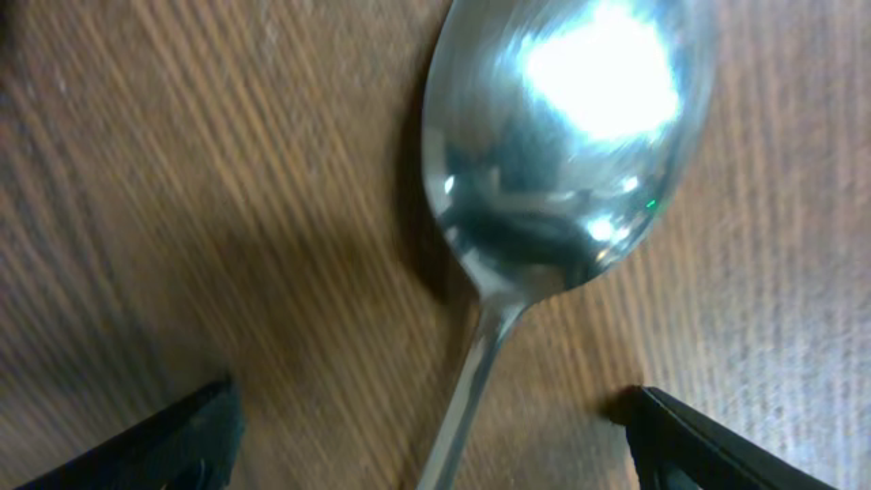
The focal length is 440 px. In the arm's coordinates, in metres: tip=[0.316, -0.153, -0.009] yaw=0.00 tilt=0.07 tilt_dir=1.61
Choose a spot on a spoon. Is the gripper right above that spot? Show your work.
Spoon: pixel (569, 82)
Where the gripper would land: (430, 400)
Offset right in the image ~ 0.022 m
Offset up in the image ~ 0.065 m
Image right, in the arm's axes = (cos(yaw), sin(yaw)) = (cos(0.00), sin(0.00)) = (1.000, 0.000)
Image up, in the arm's axes = (-sin(yaw), cos(yaw)) = (0.000, 1.000)
Move = offset right * image right + offset up * image up = 0.022 * (1.000, 0.000) + 0.065 * (0.000, 1.000) = (0.022, 0.065) m
New position = tip + move = (0.316, -0.153) + (0.022, 0.065) = (0.338, -0.088) m
Length of the move = sqrt(0.022**2 + 0.065**2) = 0.069 m
Lined up (within 0.02 m)? 0.069 >= 0.02, so no
